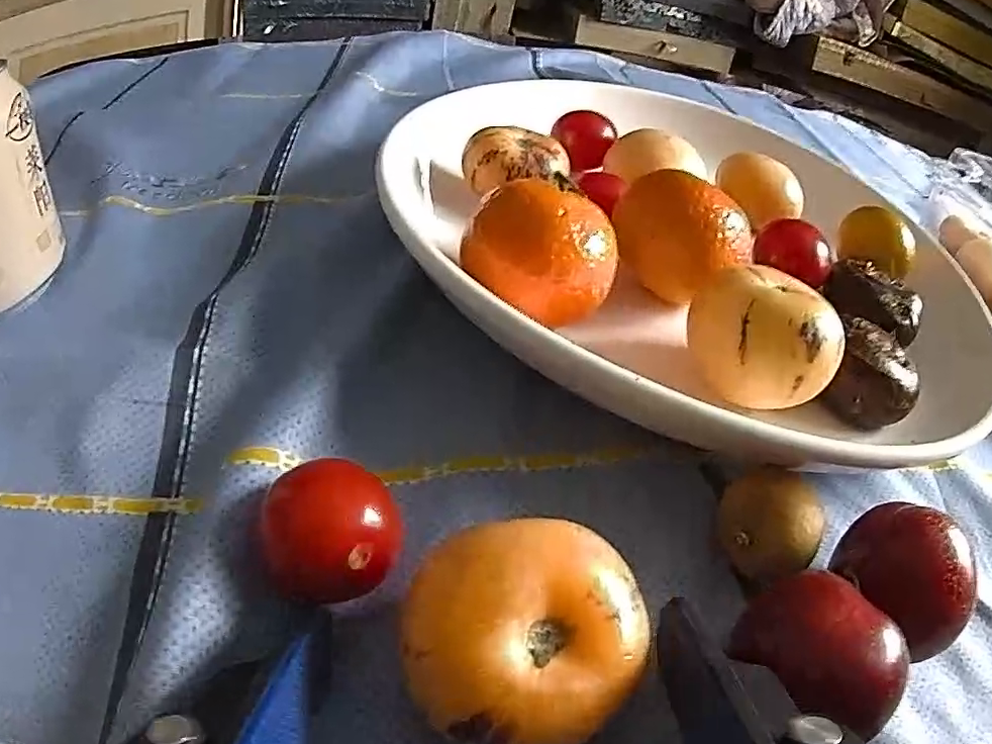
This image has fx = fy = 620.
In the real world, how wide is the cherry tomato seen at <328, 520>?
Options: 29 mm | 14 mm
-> 29 mm
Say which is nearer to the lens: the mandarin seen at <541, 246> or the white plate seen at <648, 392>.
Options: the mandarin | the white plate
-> the white plate
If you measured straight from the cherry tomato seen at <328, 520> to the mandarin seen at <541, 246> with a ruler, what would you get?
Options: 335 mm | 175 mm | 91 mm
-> 91 mm
